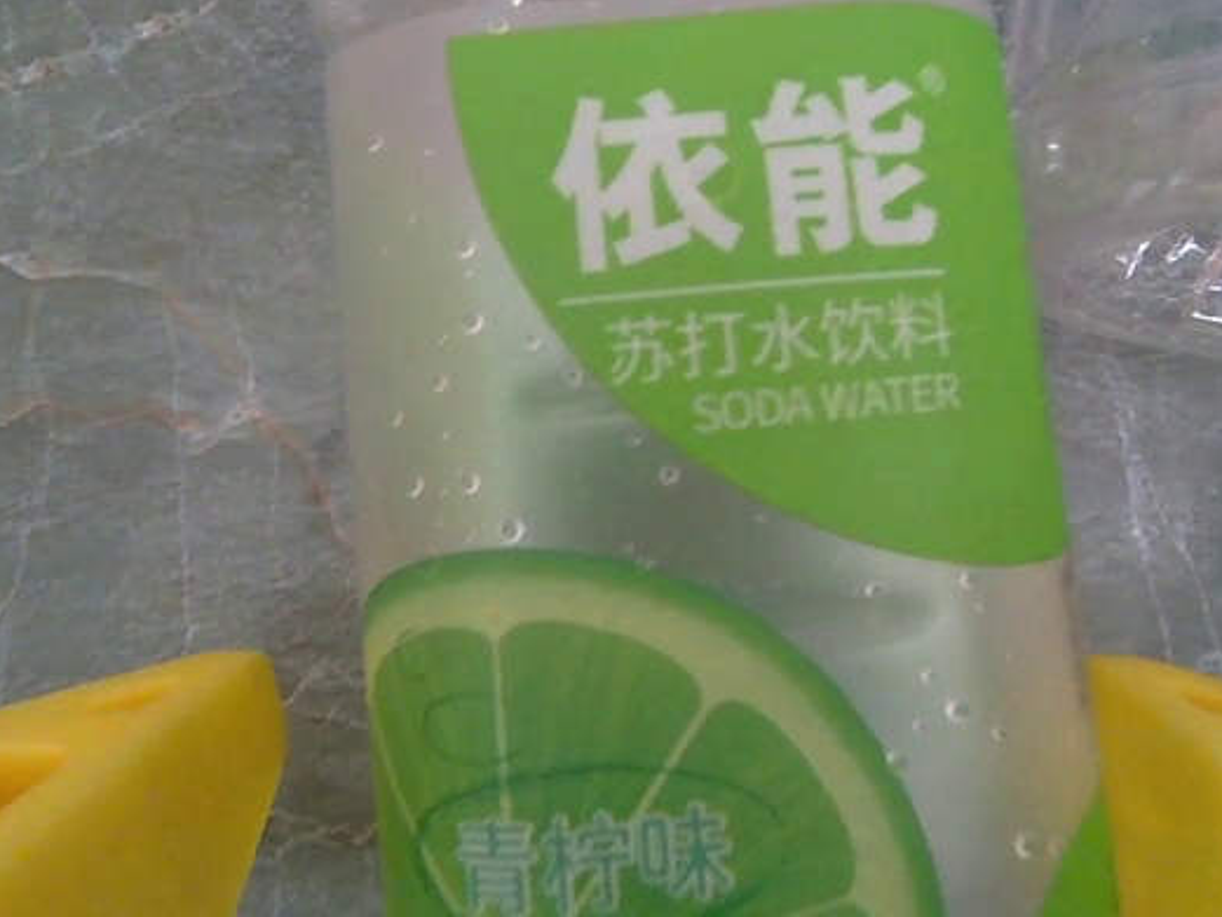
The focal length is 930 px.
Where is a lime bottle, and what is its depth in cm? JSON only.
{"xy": [711, 512], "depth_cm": 6.0}
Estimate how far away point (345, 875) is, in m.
0.110
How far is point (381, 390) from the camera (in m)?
0.069
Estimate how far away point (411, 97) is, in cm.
6.8
